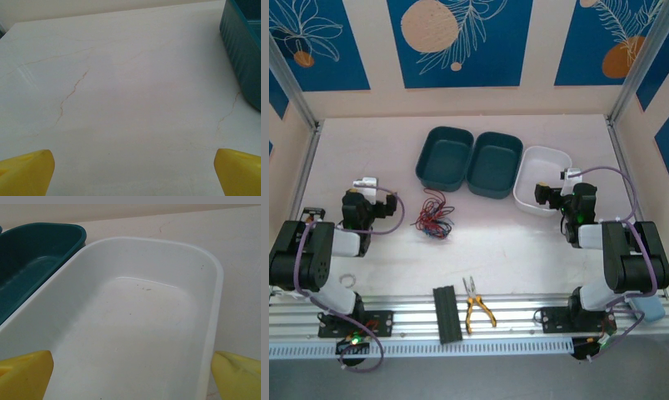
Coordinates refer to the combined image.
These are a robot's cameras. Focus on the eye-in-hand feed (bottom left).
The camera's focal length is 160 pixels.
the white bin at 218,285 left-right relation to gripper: right
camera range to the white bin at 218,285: 5.3 inches
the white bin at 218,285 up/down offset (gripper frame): 1.0 inches up
